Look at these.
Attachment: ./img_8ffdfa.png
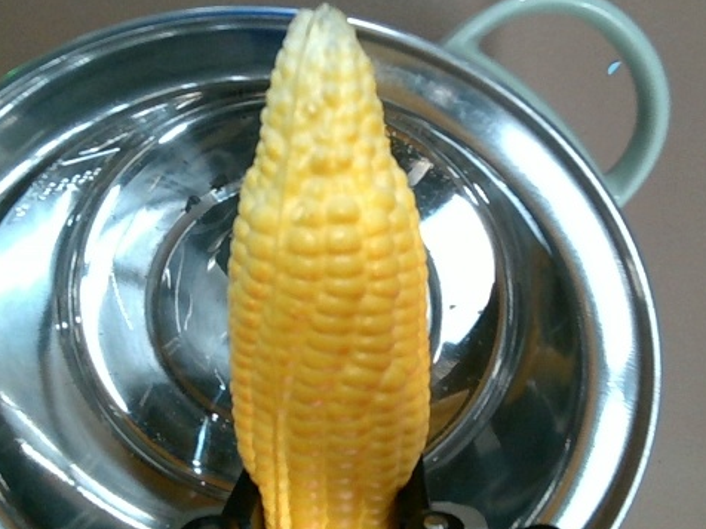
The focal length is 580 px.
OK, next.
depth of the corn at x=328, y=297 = 11.5 centimeters
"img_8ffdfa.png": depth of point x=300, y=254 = 11.4 centimeters
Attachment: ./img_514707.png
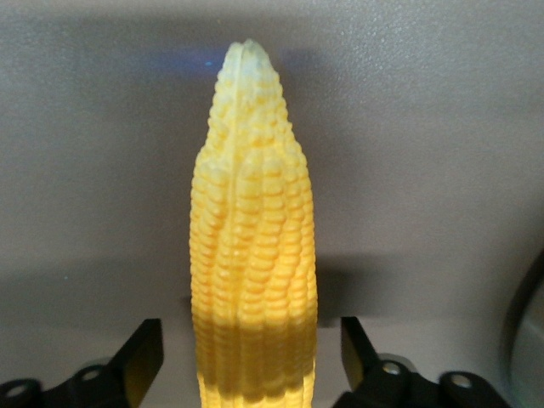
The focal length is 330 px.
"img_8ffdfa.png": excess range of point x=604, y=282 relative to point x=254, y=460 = 3.4 centimeters
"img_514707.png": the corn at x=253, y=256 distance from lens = 10.0 centimeters
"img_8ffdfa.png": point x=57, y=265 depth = 21.4 centimeters
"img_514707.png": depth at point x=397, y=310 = 15.6 centimeters
